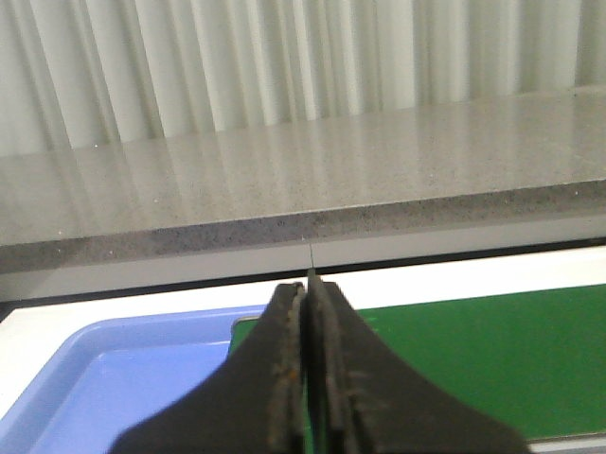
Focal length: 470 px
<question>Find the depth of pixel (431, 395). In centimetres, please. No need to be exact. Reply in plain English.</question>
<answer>The depth of pixel (431, 395) is 6 cm.</answer>
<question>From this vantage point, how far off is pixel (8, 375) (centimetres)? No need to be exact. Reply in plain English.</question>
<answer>The z-distance from the camera to pixel (8, 375) is 50 cm.</answer>
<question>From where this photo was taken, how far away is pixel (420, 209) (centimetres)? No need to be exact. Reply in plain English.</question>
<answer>The distance between the lens and pixel (420, 209) is 56 cm.</answer>
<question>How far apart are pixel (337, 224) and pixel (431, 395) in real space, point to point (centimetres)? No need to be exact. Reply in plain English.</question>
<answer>The distance separating pixel (337, 224) and pixel (431, 395) is roughly 51 cm.</answer>
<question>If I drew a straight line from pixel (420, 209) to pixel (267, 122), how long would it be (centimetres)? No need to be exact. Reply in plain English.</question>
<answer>The vector from pixel (420, 209) to pixel (267, 122) has a length of 61 cm.</answer>
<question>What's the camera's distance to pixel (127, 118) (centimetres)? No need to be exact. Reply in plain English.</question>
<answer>From the viewpoint of this photo, pixel (127, 118) is 111 cm away.</answer>
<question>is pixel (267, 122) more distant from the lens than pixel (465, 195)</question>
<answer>Yes.</answer>
